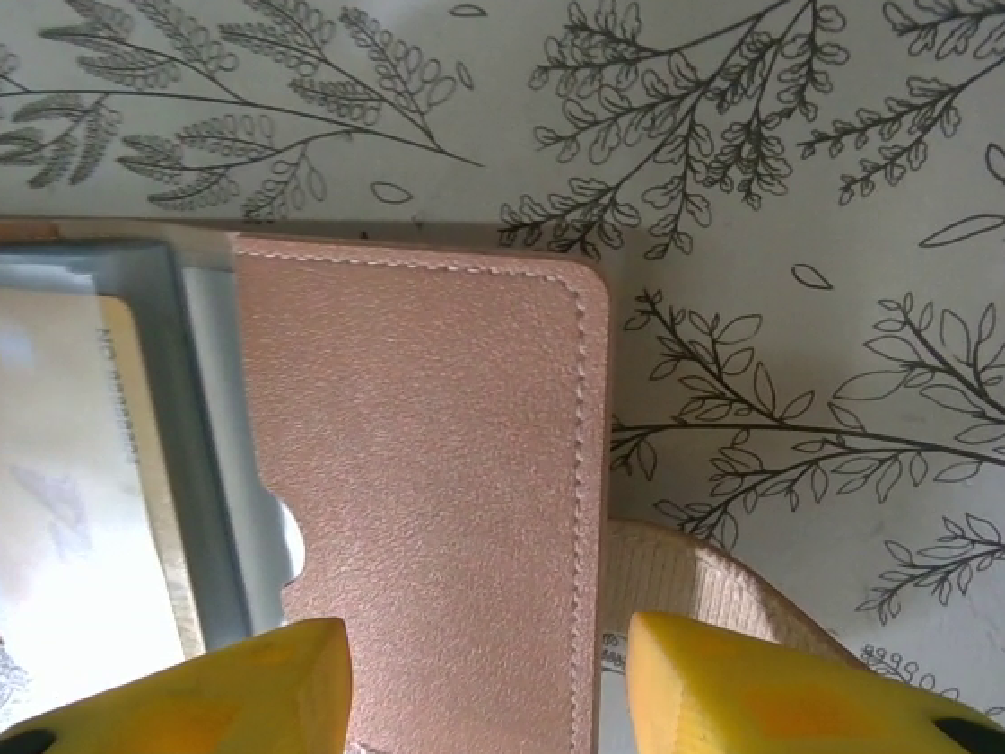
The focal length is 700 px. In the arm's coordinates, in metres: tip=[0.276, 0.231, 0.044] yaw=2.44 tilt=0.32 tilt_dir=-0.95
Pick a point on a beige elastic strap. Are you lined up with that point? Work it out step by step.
Beige elastic strap: pixel (691, 580)
Where the gripper would land: (516, 586)
Gap right in the image: about 0.025 m
Gap up in the image: about -0.005 m
Image right, in the arm's axes = (cos(yaw), sin(yaw)) = (cos(2.44), sin(2.44)) = (-0.764, 0.645)
Image up, in the arm's axes = (-sin(yaw), cos(yaw)) = (-0.645, -0.764)
Move = gap right * image right + gap up * image up = 0.025 * (-0.764, 0.645) + (-0.005) * (-0.645, -0.764) = (-0.016, 0.020) m
Goal = tip + move = (0.276, 0.231) + (-0.016, 0.020) = (0.260, 0.251) m
Length of the move = sqrt((-0.016)^2 + 0.020^2) = 0.026 m
Lined up (within 0.02 m)? 0.026 >= 0.02, so no
